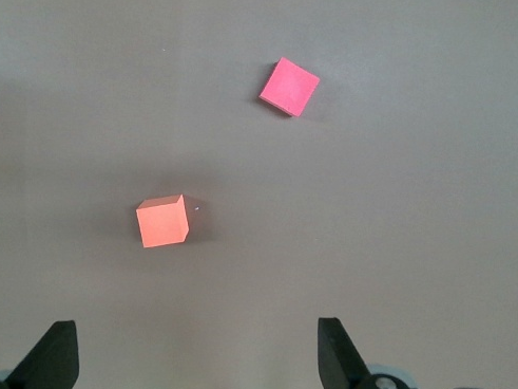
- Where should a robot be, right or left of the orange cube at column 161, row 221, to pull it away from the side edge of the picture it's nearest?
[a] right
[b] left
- [a] right
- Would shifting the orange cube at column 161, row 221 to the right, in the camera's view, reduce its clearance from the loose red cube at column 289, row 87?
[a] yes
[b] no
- [a] yes
